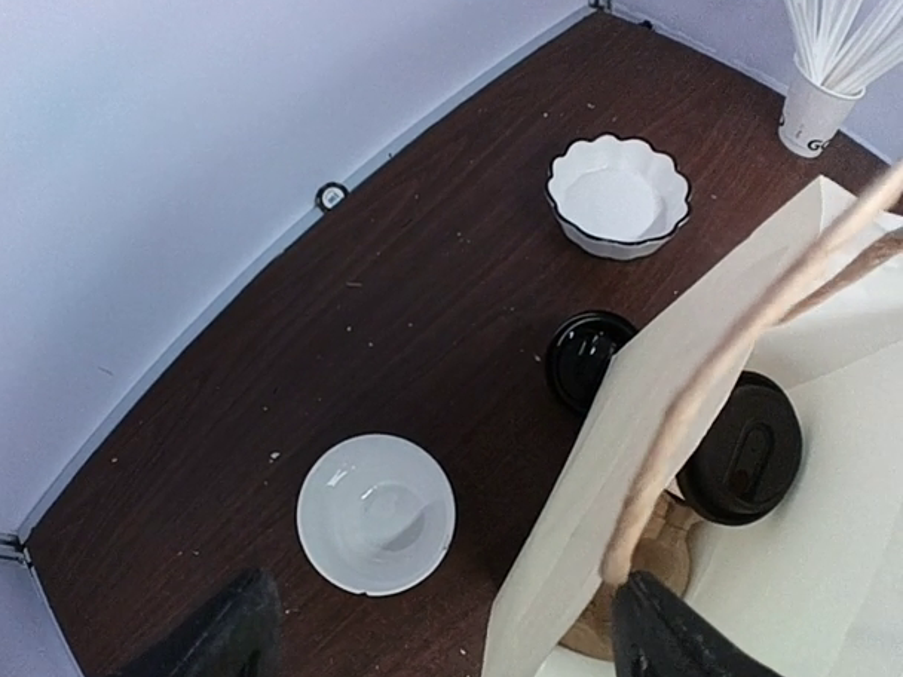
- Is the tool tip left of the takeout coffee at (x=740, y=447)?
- yes
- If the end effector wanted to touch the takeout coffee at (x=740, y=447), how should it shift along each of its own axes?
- 16.3 cm to the right, then 6.4 cm down, then 13.2 cm forward
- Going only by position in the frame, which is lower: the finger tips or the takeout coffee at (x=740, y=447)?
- the finger tips
